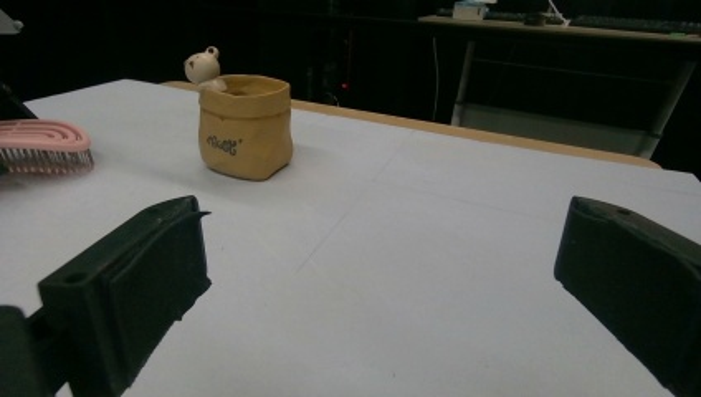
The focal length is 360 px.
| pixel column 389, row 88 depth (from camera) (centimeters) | 174 |
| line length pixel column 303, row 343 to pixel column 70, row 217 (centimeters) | 21 |
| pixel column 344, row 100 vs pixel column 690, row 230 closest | pixel column 690, row 230 |
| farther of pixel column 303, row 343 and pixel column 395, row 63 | pixel column 395, row 63 |
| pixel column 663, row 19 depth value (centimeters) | 138 |
